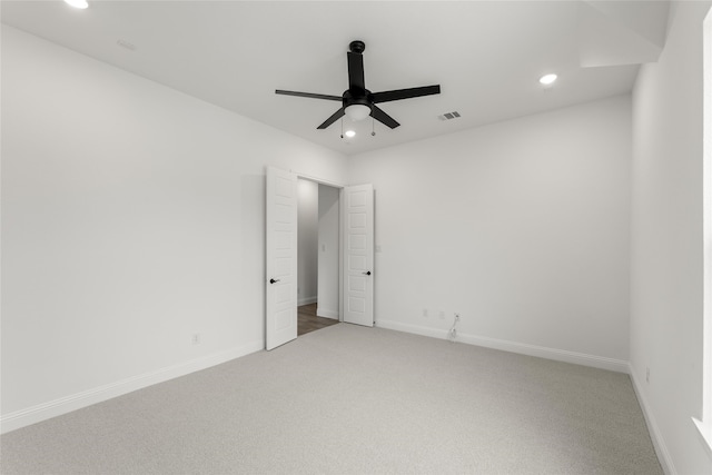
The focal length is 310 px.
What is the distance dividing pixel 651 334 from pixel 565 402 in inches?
34.8

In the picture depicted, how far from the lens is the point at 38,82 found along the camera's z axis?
2400 mm

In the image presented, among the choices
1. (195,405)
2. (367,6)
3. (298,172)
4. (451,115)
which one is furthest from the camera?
(298,172)

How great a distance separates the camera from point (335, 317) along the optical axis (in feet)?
18.6

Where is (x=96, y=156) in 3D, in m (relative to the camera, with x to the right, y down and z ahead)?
(-2.29, -0.72, 2.69)

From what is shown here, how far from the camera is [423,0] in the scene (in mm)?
2008

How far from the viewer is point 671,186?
1.79 meters

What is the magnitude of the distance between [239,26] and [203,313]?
2811mm

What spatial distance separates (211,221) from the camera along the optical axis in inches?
138

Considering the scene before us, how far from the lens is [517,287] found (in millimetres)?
3875

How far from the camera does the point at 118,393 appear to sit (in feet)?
9.03

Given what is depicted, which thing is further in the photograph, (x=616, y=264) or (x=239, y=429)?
(x=616, y=264)

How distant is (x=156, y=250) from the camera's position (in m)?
3.05

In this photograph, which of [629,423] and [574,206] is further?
[574,206]

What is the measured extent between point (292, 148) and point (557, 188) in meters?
3.53

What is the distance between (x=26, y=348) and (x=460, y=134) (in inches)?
199

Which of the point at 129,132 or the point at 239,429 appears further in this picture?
the point at 129,132

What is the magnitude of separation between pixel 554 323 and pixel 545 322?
9cm

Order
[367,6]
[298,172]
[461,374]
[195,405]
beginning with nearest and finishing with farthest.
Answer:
[367,6] → [195,405] → [461,374] → [298,172]

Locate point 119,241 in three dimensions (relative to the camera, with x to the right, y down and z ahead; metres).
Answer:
(-2.17, 0.04, 2.80)

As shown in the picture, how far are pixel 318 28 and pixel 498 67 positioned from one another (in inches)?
65.3

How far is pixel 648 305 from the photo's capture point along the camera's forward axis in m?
2.41

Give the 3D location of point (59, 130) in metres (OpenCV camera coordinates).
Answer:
(-2.42, -0.87, 2.49)
